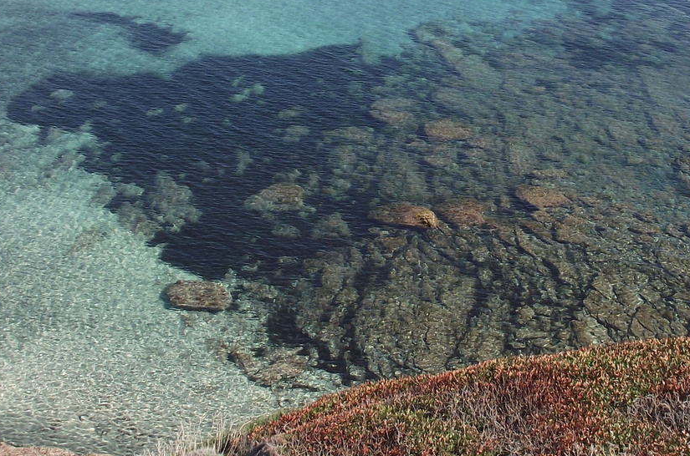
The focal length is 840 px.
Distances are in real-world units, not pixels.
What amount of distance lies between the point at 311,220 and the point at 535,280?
8748 millimetres

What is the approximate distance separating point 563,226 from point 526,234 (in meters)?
1.51

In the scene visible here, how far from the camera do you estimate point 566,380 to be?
54.5 feet

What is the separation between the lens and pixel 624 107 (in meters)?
38.8

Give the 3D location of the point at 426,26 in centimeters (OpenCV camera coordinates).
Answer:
(485, -1191, 4828)

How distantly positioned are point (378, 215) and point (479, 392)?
15.6m

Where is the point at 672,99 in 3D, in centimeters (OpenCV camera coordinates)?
(1608, -626, 3932)

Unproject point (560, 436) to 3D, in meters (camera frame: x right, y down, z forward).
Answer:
(3.88, 3.72, 15.06)

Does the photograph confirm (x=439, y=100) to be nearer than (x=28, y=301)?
No

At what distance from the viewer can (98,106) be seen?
4020 centimetres

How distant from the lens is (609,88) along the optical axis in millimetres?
40613

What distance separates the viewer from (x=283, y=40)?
46788 millimetres

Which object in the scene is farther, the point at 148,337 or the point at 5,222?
the point at 5,222

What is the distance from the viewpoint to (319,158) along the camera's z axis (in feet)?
117

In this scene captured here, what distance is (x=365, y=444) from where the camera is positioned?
646 inches

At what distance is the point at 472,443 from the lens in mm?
15607

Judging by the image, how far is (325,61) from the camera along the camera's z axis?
4423cm

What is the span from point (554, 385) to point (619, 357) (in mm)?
1963

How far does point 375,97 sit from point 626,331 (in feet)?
61.7

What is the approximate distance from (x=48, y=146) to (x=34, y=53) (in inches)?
413

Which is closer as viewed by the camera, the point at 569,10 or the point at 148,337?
the point at 148,337

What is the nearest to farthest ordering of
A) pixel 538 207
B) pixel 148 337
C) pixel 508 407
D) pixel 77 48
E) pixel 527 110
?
pixel 508 407 → pixel 148 337 → pixel 538 207 → pixel 527 110 → pixel 77 48

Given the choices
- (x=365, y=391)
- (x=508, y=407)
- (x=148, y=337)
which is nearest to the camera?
(x=508, y=407)
